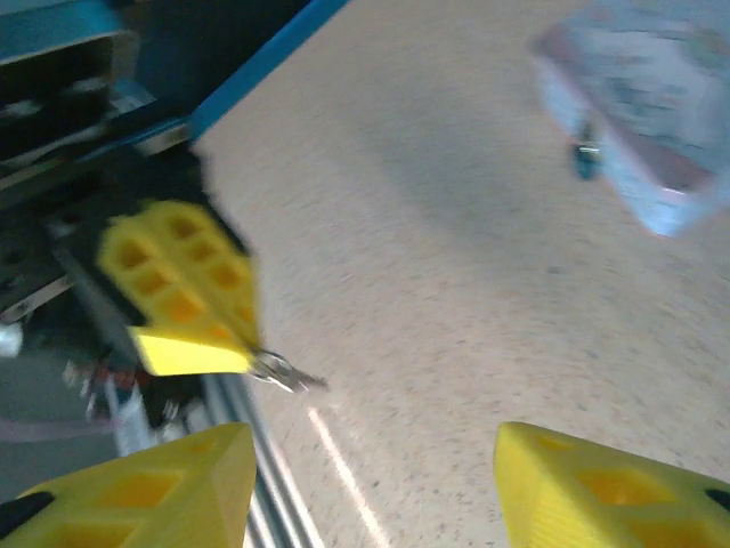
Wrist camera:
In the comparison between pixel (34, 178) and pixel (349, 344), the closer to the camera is pixel (34, 178).
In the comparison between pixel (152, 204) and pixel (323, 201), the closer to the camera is pixel (152, 204).
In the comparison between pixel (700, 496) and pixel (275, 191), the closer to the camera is pixel (700, 496).
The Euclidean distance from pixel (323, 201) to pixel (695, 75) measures thirteen inches.
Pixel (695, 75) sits twelve inches from the camera.
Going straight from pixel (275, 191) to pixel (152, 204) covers fourteen inches.
